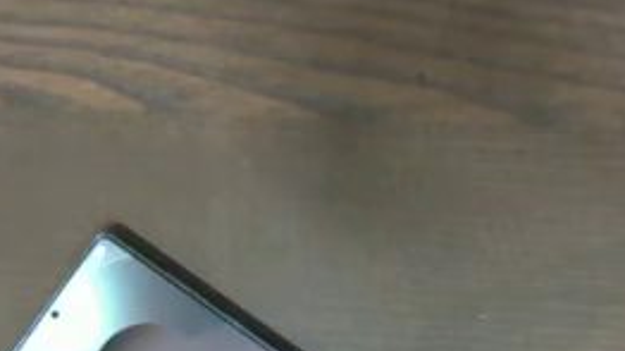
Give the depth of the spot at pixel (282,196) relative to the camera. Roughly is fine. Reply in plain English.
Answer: In camera coordinates, the spot at pixel (282,196) has a depth of 33 centimetres.
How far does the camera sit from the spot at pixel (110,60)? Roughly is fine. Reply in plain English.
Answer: The distance from the camera to the spot at pixel (110,60) is 35 centimetres.
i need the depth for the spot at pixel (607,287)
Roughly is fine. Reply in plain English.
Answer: From the lens, the spot at pixel (607,287) is about 31 centimetres away.
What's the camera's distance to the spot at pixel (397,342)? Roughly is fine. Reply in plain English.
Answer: The spot at pixel (397,342) sits 32 centimetres from the camera.
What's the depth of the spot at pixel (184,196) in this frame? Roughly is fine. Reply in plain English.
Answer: Measured from the camera, the spot at pixel (184,196) is 34 centimetres away.
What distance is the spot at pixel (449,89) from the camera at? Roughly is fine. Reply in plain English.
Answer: The scene depth at the spot at pixel (449,89) is 34 centimetres.
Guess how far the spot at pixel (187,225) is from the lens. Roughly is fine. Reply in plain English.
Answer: The z-distance from the camera to the spot at pixel (187,225) is 33 centimetres.
